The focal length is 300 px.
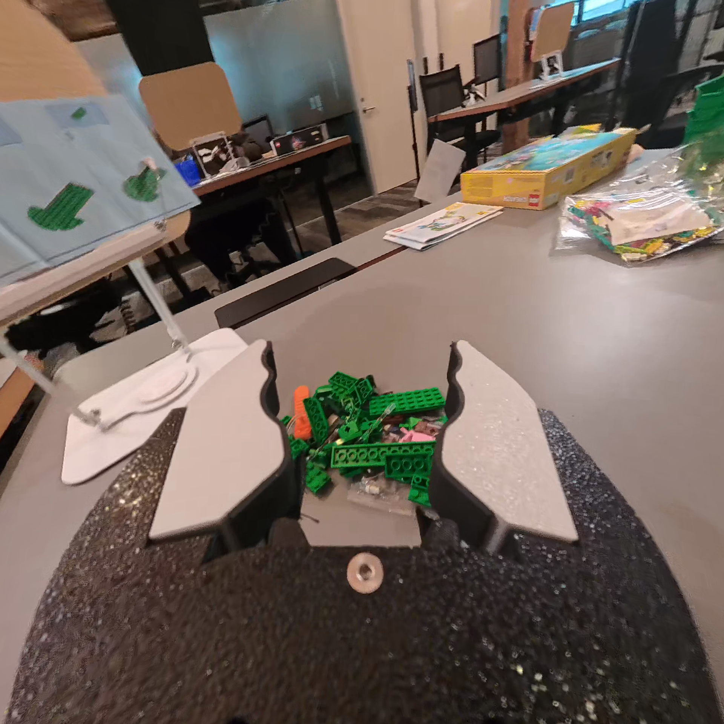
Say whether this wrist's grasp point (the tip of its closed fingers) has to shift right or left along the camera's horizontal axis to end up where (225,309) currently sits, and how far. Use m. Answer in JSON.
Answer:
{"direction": "left", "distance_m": 0.244}

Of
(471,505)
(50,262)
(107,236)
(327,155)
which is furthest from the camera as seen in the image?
(327,155)

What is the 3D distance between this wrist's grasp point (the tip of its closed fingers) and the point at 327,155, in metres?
1.85

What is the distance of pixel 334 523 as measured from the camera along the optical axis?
211 millimetres

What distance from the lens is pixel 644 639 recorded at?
0.151 ft

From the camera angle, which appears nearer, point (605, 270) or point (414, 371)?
point (414, 371)

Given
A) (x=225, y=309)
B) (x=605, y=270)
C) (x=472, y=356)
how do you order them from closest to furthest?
(x=472, y=356)
(x=605, y=270)
(x=225, y=309)

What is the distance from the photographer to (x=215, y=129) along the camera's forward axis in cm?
133.1

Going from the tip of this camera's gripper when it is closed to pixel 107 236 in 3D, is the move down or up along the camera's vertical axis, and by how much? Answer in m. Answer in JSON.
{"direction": "up", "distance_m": 0.119}

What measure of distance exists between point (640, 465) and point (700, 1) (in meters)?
6.42

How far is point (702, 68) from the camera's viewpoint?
1330 mm

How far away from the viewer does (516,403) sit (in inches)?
3.56

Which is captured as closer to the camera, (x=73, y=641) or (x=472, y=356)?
(x=73, y=641)

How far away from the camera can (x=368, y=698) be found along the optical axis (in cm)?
3.8

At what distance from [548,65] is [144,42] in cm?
246.0

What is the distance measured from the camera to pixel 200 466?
0.07 meters

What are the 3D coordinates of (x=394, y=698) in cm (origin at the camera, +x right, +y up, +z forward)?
(0.4, -4.2, 3.8)

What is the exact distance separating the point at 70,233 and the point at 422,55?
4850 mm

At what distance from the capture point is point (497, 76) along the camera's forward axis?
3.03 meters

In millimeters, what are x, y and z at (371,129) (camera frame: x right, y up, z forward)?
(118, 2847, 3714)

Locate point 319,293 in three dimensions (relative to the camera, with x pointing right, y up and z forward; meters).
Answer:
(-0.071, 0.113, 0.501)

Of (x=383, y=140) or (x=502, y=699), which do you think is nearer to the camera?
(x=502, y=699)

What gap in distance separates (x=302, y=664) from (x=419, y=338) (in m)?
0.32

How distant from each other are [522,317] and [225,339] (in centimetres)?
39.6

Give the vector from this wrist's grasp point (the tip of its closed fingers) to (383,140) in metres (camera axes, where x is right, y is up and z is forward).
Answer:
(0.269, 2.790, 3.695)

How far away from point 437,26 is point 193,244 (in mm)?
4049

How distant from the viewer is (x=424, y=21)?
3.38 m
